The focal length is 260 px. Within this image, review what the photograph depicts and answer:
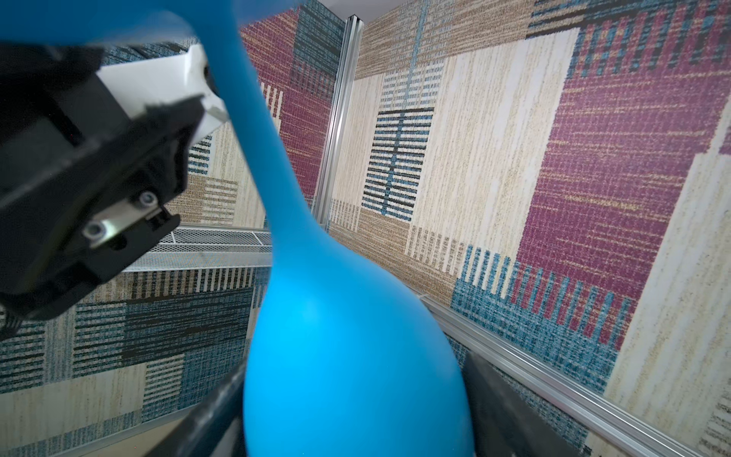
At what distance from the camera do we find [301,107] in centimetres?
65.6

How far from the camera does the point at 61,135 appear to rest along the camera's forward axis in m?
0.103

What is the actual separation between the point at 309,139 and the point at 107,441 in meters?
0.769

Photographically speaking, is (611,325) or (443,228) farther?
(443,228)

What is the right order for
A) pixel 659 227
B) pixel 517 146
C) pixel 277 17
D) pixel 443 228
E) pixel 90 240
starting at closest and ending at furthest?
pixel 90 240, pixel 659 227, pixel 517 146, pixel 443 228, pixel 277 17

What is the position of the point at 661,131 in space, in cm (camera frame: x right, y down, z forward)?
(33.1, -9.7, 28.4)

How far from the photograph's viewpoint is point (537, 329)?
373 millimetres

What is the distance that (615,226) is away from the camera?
12.25 inches

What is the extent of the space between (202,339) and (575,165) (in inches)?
31.80

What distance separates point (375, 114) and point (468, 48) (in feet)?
0.757

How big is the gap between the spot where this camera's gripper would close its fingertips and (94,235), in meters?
0.112

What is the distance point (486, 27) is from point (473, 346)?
0.481 metres

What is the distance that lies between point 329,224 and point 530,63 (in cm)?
54.5

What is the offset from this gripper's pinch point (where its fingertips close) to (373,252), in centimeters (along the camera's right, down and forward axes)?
(3.0, 1.0, 52.1)

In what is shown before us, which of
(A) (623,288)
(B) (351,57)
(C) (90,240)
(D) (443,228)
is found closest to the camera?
(C) (90,240)

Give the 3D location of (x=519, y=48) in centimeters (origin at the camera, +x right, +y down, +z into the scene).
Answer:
(23.8, -24.9, 38.7)

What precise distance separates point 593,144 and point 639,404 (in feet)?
0.959

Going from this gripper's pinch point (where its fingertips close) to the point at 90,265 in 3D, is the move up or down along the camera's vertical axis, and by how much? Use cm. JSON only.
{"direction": "up", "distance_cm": 3.4}

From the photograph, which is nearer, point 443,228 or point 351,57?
point 443,228

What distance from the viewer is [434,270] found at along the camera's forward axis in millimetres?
495

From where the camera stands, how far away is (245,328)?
70.2 centimetres

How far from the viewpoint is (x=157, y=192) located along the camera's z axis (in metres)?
0.115

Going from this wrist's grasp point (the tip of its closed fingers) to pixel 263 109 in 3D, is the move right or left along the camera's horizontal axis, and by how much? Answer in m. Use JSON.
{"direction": "left", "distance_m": 0.021}

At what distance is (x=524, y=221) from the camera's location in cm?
38.3

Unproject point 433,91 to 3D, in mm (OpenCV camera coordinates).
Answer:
(139, -243, 500)

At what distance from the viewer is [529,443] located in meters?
0.064

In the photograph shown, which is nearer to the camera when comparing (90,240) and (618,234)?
(90,240)
